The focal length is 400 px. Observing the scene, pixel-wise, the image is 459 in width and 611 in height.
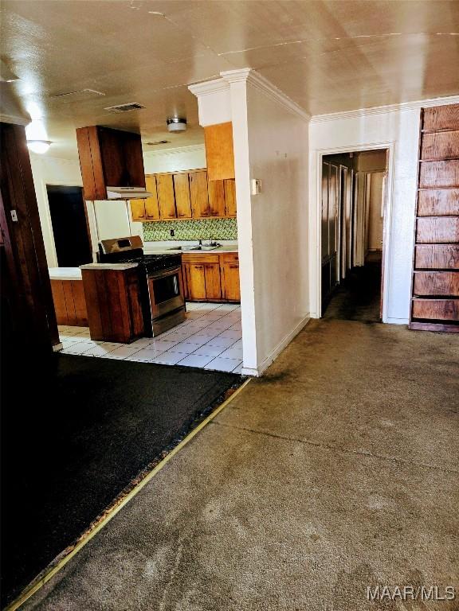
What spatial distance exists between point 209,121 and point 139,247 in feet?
8.26

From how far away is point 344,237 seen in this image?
7.62 meters

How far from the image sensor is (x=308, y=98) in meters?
3.89

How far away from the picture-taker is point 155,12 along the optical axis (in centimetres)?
203

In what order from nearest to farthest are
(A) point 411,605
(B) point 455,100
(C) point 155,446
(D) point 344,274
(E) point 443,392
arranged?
1. (A) point 411,605
2. (C) point 155,446
3. (E) point 443,392
4. (B) point 455,100
5. (D) point 344,274

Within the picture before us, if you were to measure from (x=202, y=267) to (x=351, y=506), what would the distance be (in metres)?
4.68

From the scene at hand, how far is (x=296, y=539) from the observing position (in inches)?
73.0

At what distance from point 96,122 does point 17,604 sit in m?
4.30

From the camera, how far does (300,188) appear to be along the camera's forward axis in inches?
182

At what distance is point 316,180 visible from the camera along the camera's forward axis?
16.3ft

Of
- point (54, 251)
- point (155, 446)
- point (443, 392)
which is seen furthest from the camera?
point (54, 251)

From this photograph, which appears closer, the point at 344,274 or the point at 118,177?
the point at 118,177

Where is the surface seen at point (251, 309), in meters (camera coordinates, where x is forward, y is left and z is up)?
(3.43, -0.19, -0.04)

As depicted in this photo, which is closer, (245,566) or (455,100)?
(245,566)

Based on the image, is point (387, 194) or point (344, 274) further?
point (344, 274)

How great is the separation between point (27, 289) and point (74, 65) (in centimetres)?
240

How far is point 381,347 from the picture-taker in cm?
417

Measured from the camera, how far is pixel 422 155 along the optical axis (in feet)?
14.4

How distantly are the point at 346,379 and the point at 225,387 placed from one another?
104 centimetres

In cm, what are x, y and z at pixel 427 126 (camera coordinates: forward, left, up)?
(432, -213, 193)

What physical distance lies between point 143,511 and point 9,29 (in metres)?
2.64

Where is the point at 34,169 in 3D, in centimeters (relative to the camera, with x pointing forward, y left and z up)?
(621, 302, 212)

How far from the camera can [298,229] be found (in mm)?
4648
